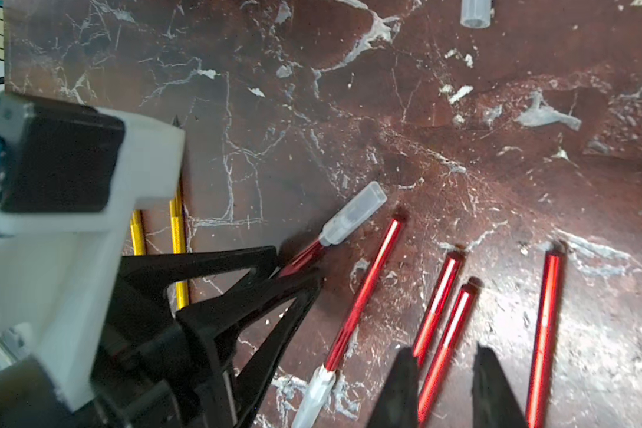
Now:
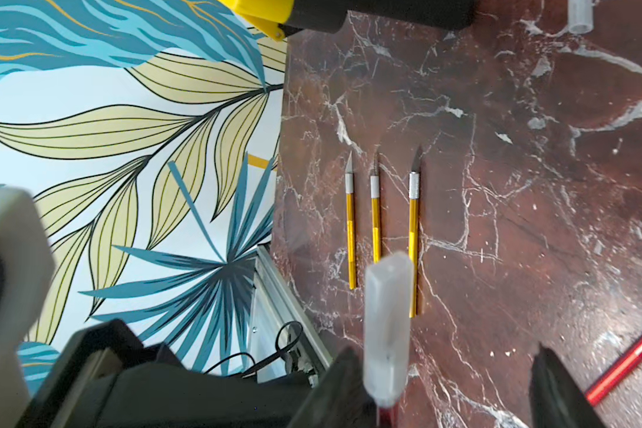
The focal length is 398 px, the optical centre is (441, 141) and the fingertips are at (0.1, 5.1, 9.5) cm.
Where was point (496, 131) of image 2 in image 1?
[249, 86]
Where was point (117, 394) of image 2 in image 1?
out of view
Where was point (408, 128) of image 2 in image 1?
[162, 101]
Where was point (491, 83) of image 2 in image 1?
[240, 36]
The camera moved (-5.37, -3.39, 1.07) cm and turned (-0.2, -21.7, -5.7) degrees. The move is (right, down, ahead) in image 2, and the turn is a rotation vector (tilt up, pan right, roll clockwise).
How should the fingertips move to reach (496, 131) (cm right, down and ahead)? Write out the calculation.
In image 1: (249, 86)
Lens distortion: small
With the camera's turn undone = (249, 86) rotated by (0.2, 21.7, 5.7) degrees = (418, 80)
Parallax in x = 418 - 496 = -78 px
Pixels from centre = 418 - 441 = -23 px
Depth = (focal length * move right - pixels from centre * move ahead) / parallax = (398 * (-5.37) - (-23) * 1.07) / (-78) = (-2137.26 - (-24.61)) / (-78) = -2112.65 / (-78) = 27.1 cm
Right of the camera = (x - centre x) * depth / focal length = (496 - 441) * 27.1 / 398 = 3.7 cm
Down from the camera = (y - centre y) * depth / focal length = (131 - 141) * 27.1 / 398 = -0.7 cm
Offset = (right, down, depth) - fingertips = (3.7, -0.7, 27.1) - (0.1, 5.1, 9.5) = (3.6, -5.8, 17.6) cm
Is that point where the fingertips would close? no
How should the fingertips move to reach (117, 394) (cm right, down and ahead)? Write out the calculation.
In image 1: out of view, so can't triangulate
Depth by eye: about 11.6 cm
Right of the camera: about -9.5 cm
Down from the camera: about 6.9 cm
Offset = (right, down, depth) - fingertips = (-9.5, 6.9, 11.6) - (0.1, 5.1, 9.5) = (-9.6, 1.8, 2.1) cm
Is that point where the fingertips would close? no
